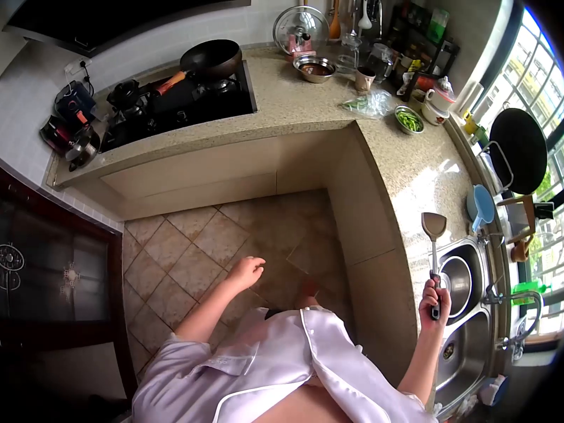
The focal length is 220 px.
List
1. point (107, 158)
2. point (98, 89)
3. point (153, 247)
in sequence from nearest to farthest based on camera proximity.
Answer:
1. point (107, 158)
2. point (98, 89)
3. point (153, 247)

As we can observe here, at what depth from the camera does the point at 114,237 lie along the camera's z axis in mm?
1345

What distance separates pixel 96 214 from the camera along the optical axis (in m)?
1.115

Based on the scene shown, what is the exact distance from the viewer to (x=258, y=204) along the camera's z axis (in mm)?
1539

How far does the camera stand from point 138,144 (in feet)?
2.496

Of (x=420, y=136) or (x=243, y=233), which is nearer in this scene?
(x=420, y=136)

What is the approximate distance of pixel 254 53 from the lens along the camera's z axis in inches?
37.70

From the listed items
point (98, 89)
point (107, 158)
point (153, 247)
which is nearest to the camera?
point (107, 158)

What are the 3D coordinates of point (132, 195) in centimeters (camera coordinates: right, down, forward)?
(-104.3, -11.1, 126.3)

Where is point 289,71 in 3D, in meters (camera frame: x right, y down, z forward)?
(0.055, -0.699, 0.933)

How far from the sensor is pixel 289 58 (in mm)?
1017

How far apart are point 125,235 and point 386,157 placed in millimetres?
1834

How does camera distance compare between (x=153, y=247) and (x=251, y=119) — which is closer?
(x=251, y=119)

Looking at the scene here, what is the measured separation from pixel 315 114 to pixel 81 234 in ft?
5.307

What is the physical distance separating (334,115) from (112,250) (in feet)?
5.758

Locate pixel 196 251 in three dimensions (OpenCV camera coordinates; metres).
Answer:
(-0.583, 0.279, 1.407)

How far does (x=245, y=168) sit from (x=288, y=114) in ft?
1.842

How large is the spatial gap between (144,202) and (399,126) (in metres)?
1.650

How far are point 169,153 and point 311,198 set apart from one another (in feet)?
3.462

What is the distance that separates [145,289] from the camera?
49.72 inches

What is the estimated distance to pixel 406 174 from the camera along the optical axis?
2.395 ft

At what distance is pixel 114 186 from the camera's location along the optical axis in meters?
1.129
